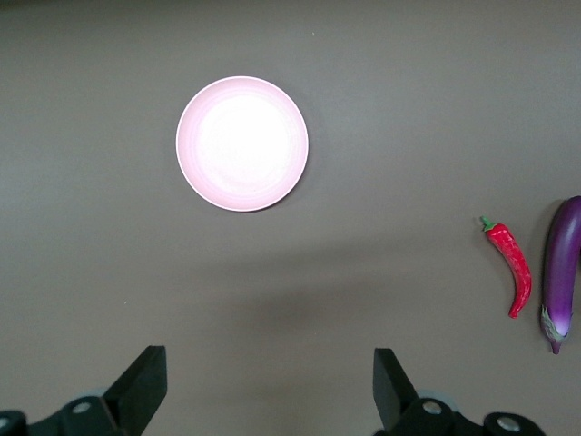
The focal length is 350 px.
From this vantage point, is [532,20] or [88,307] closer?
[532,20]

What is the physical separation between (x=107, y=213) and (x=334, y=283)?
382 mm

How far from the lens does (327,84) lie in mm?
531

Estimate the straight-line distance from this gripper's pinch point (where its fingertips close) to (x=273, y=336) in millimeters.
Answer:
434

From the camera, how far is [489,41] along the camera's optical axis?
1.698 ft

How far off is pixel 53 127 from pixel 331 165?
0.443 meters

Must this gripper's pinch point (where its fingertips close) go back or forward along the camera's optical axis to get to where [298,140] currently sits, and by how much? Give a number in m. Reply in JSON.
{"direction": "forward", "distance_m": 0.364}

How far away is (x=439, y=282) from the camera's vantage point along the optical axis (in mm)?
561

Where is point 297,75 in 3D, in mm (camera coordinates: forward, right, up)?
(531, 6, 221)

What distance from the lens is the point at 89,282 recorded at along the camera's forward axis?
577 millimetres

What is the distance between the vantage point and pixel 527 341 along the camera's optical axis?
56.9 centimetres

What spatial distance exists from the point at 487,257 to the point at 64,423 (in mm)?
589

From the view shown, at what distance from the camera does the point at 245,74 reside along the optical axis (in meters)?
0.533

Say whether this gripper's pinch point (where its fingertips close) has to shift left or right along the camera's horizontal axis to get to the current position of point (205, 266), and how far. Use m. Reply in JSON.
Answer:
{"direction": "left", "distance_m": 0.131}

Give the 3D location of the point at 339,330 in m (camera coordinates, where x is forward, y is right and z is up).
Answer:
(0.574, 0.076, -0.177)

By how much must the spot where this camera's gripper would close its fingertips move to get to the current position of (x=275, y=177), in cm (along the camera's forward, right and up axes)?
(37.7, -1.7, 13.0)

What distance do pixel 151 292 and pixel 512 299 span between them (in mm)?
587

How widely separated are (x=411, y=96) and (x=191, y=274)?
44.3cm

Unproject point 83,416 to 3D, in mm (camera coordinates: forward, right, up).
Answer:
(100, -60, -56)

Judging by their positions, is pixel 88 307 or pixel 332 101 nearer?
pixel 332 101

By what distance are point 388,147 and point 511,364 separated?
0.410 m

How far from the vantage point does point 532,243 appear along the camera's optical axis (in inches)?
21.67

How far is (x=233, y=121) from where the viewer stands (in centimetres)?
53.4

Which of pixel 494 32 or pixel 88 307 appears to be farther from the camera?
pixel 88 307

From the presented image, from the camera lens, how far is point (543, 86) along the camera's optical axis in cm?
52.3
